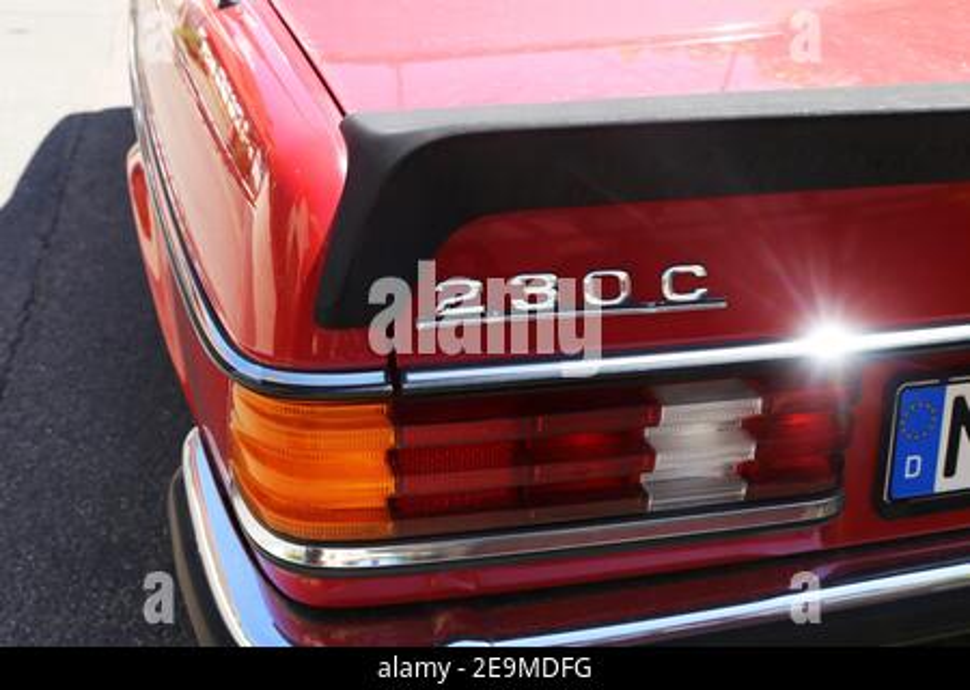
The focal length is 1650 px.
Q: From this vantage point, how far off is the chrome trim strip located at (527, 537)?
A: 129cm
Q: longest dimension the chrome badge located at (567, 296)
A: 22cm
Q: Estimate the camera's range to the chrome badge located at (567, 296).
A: 121cm
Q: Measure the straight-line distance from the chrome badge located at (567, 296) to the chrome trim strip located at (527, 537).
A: 20cm
